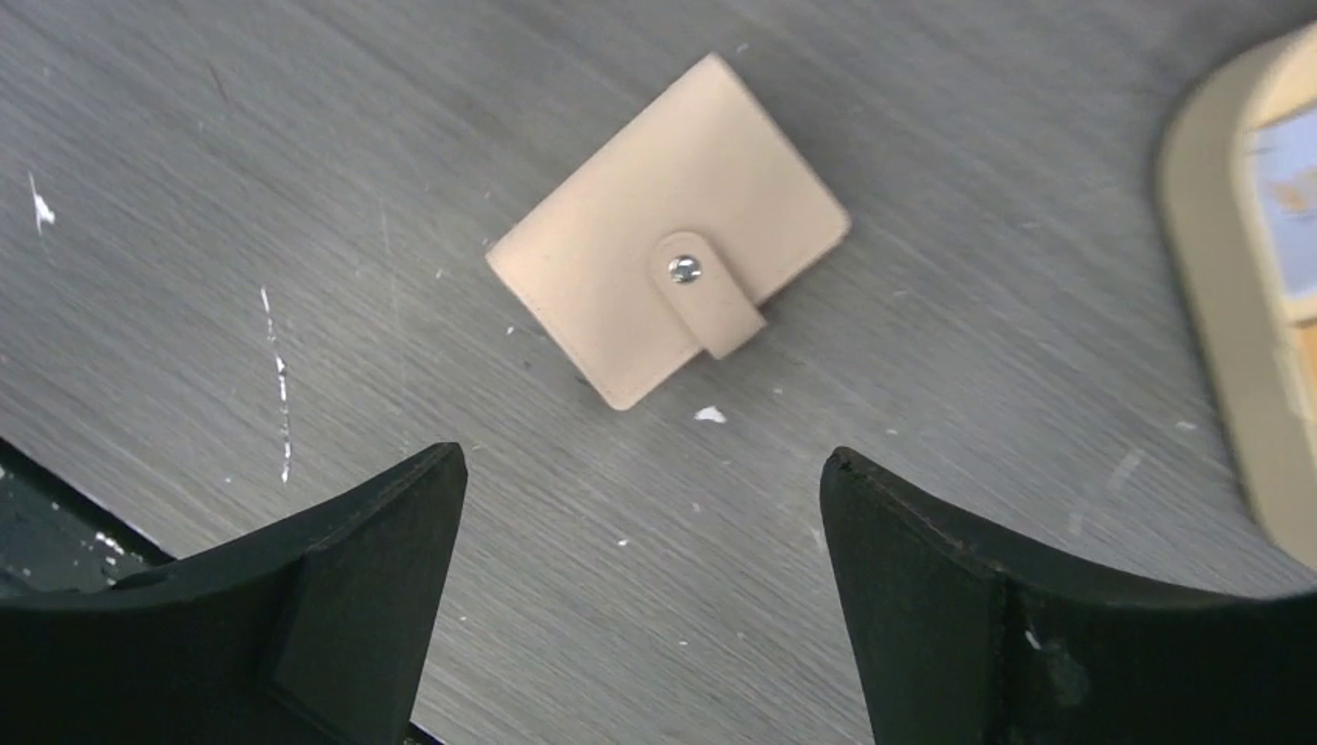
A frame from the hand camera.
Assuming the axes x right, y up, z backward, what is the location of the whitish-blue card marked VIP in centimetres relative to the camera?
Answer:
(20.5, 6.0, -21.4)
